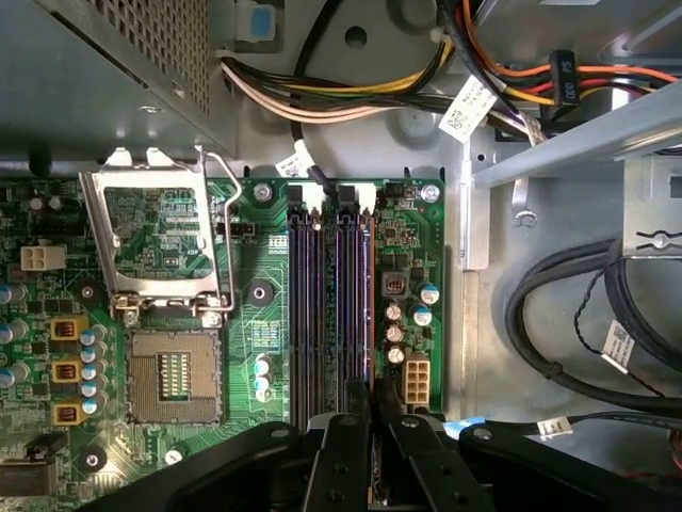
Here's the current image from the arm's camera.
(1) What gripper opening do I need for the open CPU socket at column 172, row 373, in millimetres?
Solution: I'd estimate 40 millimetres.
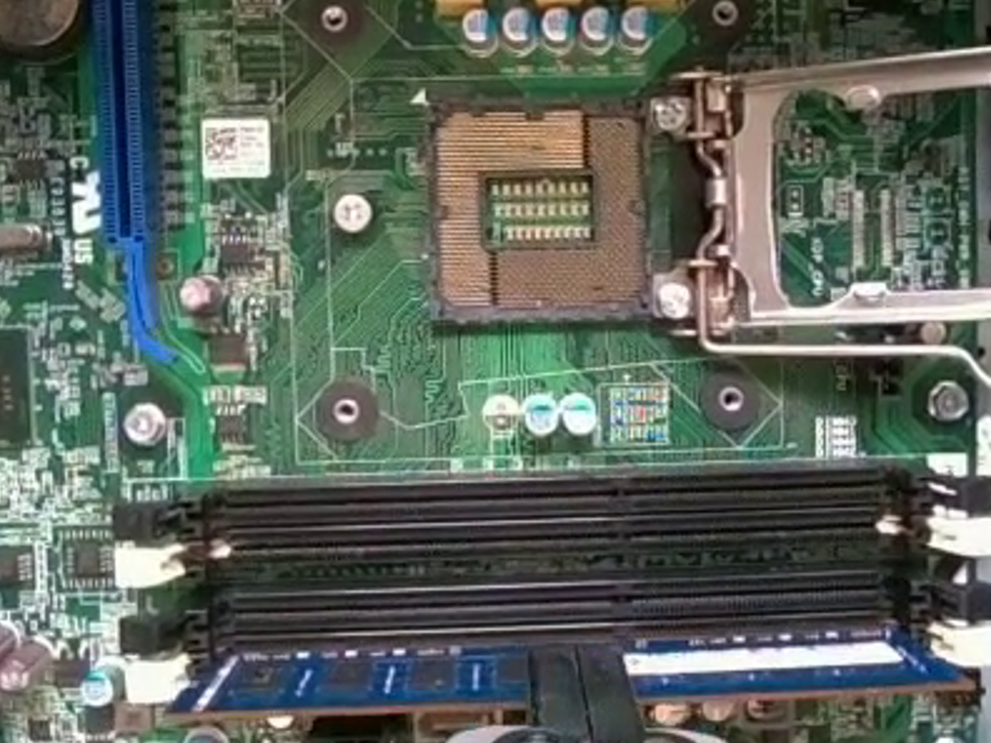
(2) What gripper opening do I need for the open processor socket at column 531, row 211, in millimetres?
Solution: I'd estimate 40 millimetres.
